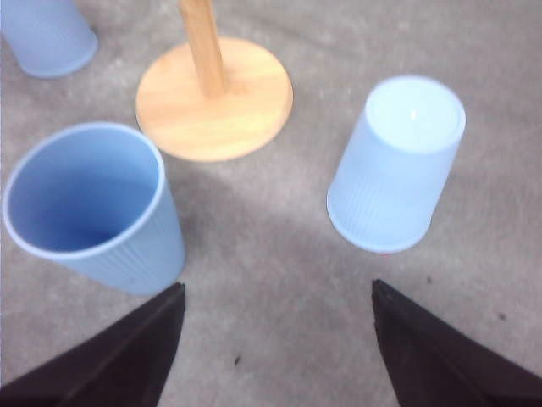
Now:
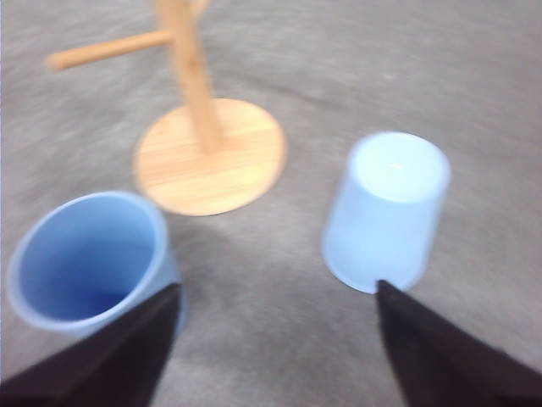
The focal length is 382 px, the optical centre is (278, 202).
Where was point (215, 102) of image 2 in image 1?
[220, 40]
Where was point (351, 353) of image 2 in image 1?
[349, 305]
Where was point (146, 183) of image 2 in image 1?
[146, 124]
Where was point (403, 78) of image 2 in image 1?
[420, 29]
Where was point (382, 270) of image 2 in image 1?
[387, 229]
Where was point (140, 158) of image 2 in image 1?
[138, 98]
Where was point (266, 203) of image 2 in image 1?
[269, 153]
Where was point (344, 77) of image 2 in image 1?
[358, 24]
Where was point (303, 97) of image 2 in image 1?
[313, 42]
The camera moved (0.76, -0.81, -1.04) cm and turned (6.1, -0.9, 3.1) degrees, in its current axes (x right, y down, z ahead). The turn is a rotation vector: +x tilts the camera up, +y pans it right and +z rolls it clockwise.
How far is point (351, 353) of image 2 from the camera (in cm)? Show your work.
Same point in image 1: (349, 305)
Lens distortion: small
Without the rotation = (349, 305) rotated by (-6.1, 0.9, -3.1) degrees = (365, 346)
Disparity in x = 365 − 351 = 14 px
Pixels from centre = 365 − 278 = 87 px
Depth = (focal length × move right − pixels from centre × move ahead) ÷ disparity = (382 × 0.76 − 87 × (-1.04)) ÷ 14 = (290.32 − (-90.48)) ÷ 14 = 380.8 ÷ 14 = 27.2 cm
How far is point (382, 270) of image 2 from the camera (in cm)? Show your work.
Same point in image 1: (387, 229)
Lens distortion: small
Without the rotation = (387, 229) rotated by (-6.1, 0.9, -3.1) degrees = (397, 264)
Disparity in x = 397 − 382 = 15 px
Pixels from centre = 397 − 278 = 119 px
Depth = (focal length × move right − pixels from centre × move ahead) ÷ disparity = (382 × 0.76 − 119 × (-1.04)) ÷ 15 = (290.32 − (-123.76)) ÷ 15 = 414.08 ÷ 15 = 27.6 cm
